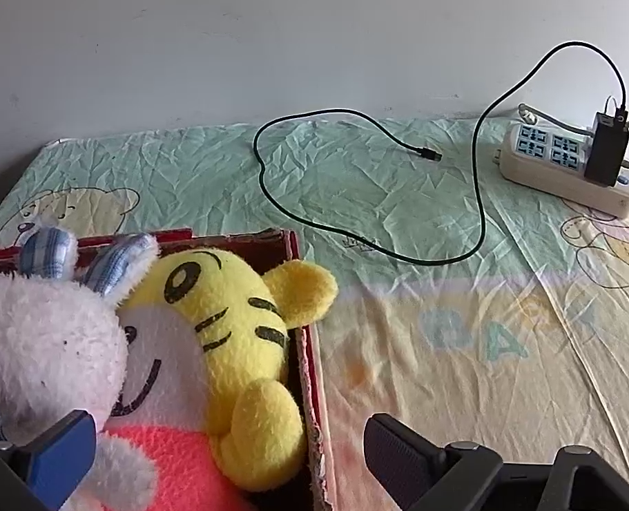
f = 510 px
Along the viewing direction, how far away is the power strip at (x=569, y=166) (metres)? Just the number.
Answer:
0.506
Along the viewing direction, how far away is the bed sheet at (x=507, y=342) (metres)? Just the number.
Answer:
0.371
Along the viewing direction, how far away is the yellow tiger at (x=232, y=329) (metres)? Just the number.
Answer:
0.189
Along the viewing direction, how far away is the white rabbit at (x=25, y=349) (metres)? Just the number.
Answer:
0.135
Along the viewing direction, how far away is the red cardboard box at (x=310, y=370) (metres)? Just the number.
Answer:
0.198
